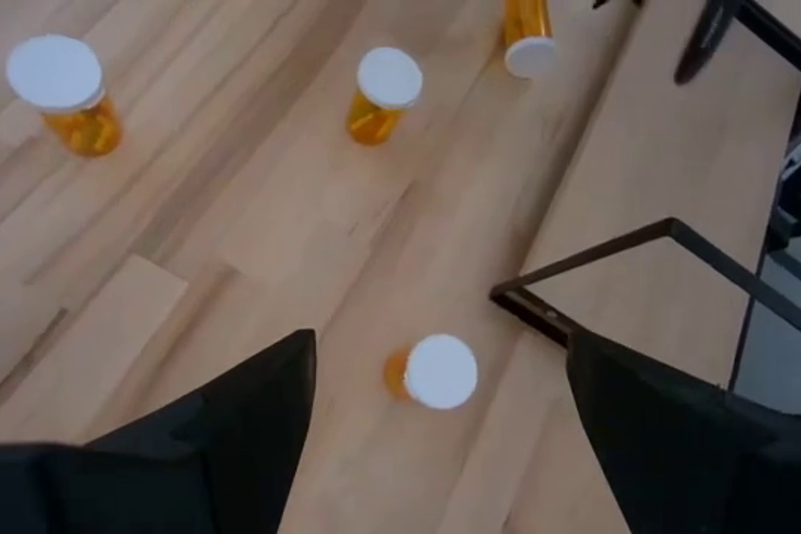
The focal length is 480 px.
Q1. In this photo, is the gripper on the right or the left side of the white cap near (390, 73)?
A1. right

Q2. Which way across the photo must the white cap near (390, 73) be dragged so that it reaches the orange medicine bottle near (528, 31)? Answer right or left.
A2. right

